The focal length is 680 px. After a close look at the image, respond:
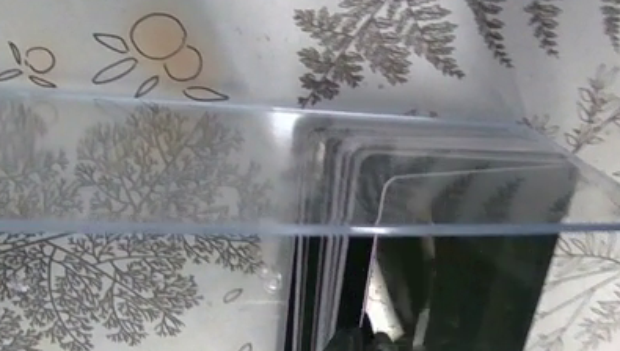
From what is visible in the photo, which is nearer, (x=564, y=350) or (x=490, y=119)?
(x=490, y=119)

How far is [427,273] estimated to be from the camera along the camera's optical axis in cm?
16.7

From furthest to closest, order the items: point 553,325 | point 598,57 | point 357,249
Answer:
point 553,325, point 598,57, point 357,249

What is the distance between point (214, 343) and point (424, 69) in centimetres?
9.1

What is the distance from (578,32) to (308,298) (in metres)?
0.10

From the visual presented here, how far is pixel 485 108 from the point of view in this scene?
0.564ft

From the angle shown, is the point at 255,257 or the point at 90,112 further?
the point at 255,257

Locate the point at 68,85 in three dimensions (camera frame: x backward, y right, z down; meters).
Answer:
(-0.151, -0.051, -0.019)

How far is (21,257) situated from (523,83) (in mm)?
129

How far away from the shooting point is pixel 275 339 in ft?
0.61

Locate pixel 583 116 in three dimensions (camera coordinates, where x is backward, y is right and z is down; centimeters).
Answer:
(-17.8, 7.3, -1.6)

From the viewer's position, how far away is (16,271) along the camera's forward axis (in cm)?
16.4

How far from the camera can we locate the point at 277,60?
157mm

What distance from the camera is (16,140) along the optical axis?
0.15 metres

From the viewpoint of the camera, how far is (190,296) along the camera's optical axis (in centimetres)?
17.5

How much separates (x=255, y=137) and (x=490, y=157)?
0.06 metres

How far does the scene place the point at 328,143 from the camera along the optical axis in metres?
0.16

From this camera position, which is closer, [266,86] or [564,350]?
[266,86]

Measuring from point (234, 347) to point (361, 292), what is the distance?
0.159ft

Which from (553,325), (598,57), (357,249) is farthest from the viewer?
(553,325)

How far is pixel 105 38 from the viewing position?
14.9 centimetres

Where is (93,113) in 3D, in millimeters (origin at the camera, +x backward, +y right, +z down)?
(-154, -47, -13)

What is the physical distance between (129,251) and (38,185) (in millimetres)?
25
